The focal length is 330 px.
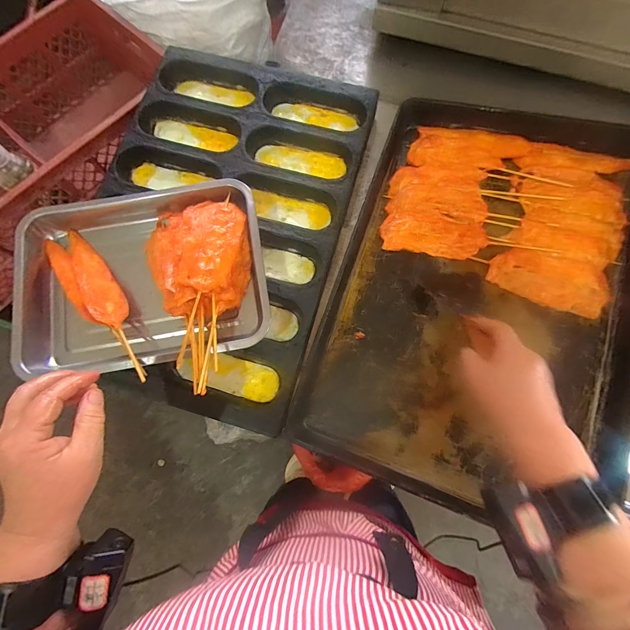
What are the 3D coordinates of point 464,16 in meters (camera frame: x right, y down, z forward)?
(0.301, -0.600, 0.662)

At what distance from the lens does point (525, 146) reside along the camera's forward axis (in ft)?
1.81

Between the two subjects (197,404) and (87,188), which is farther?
(87,188)

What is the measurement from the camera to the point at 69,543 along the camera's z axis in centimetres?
27.2

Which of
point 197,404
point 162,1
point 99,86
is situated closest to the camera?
point 197,404

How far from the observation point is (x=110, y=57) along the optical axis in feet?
2.81

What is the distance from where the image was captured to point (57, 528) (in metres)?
0.26

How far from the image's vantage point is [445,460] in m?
0.45

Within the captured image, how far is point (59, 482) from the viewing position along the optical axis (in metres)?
0.26

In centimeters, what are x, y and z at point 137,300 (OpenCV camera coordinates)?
(-27.4, -2.2, 50.7)

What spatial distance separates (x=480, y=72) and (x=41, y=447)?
1.03 metres

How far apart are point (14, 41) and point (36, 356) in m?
0.75

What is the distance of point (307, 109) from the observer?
612 millimetres

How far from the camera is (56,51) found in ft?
2.50

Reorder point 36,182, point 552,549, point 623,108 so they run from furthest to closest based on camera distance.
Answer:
point 623,108 > point 36,182 > point 552,549

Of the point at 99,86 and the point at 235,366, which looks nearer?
the point at 235,366

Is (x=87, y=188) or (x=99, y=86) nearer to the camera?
(x=87, y=188)

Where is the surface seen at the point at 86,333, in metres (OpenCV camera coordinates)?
(-0.336, 0.028, 0.485)

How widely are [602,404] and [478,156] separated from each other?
419 millimetres

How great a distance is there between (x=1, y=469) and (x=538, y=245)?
2.191 ft

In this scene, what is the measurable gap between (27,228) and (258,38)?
680mm

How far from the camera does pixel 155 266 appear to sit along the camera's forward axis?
19.46 inches

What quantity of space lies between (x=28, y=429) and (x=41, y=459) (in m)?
0.03
